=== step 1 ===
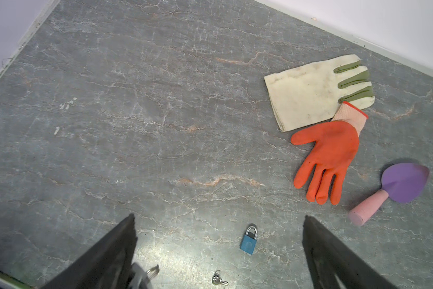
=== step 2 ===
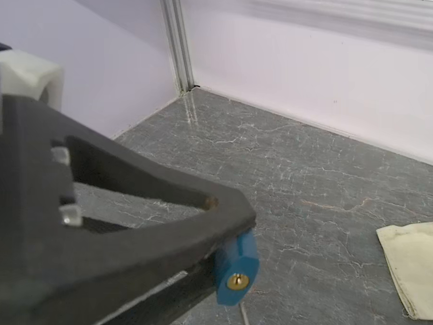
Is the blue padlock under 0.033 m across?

Yes

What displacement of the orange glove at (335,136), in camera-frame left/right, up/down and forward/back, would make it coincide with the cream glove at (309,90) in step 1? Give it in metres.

0.038 left, 0.097 up and 0.033 forward

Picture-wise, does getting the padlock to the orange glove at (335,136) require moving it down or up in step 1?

up

